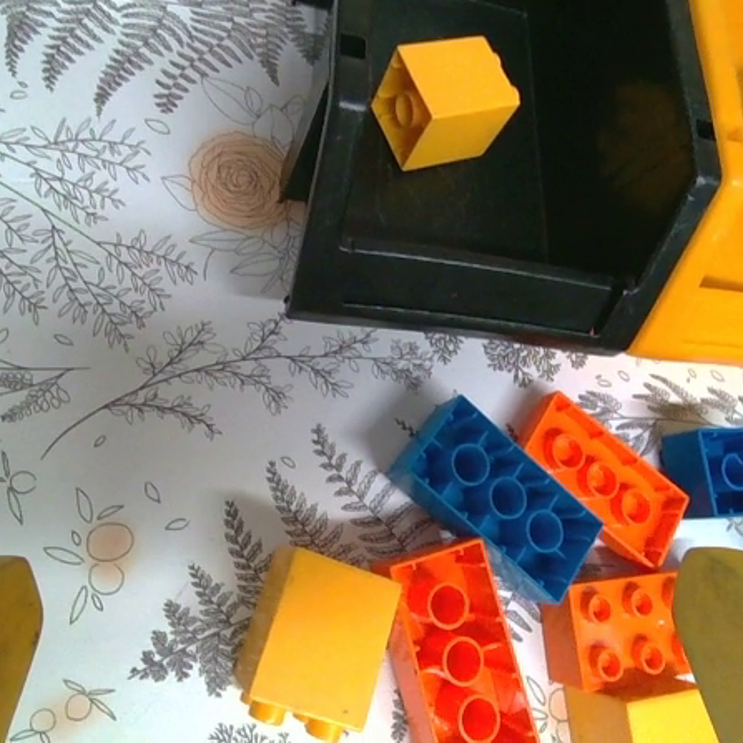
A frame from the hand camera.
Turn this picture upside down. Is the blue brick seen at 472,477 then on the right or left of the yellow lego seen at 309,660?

left

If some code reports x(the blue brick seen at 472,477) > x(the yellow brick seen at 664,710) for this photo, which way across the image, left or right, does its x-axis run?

left

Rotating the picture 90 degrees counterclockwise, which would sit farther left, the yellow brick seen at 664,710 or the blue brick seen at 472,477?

the blue brick

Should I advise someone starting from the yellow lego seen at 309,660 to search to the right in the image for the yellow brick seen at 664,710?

yes

